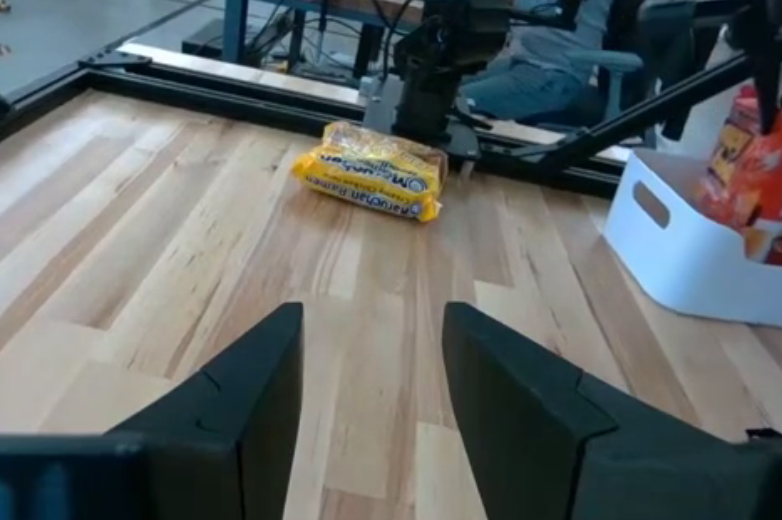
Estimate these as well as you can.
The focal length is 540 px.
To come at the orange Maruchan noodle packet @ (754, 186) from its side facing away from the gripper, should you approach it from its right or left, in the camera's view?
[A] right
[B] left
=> A
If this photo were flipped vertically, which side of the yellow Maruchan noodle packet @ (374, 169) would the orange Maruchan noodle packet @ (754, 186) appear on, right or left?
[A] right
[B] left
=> A
